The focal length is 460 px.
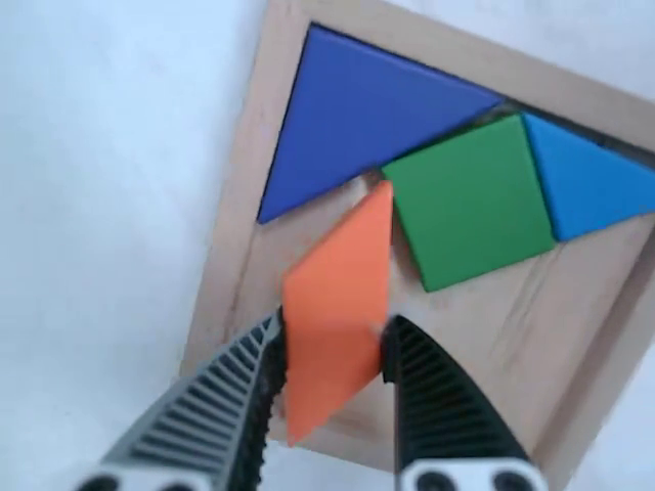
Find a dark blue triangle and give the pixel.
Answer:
(358, 114)

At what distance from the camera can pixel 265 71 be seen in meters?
0.109

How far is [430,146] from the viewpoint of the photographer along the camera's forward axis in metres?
0.110

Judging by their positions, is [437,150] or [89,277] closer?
[437,150]

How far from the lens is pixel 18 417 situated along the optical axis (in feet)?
0.484

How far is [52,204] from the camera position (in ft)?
0.416

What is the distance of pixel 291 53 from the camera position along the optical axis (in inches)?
4.24

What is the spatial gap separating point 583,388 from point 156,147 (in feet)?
0.450

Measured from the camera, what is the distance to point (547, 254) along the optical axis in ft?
0.415

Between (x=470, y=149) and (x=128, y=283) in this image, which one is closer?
(x=470, y=149)

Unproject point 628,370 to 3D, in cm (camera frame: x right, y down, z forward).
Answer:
(8.5, 3.5, 13.1)

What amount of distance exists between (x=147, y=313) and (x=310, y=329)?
2.06 inches

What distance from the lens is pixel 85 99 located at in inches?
4.66

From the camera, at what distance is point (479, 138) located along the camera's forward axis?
10.8cm

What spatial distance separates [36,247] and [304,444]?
0.321 ft

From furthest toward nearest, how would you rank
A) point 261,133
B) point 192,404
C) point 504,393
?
point 504,393, point 261,133, point 192,404

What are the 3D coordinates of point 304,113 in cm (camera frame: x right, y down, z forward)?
(-0.5, -3.2, 11.0)

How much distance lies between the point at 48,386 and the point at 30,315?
0.95 inches
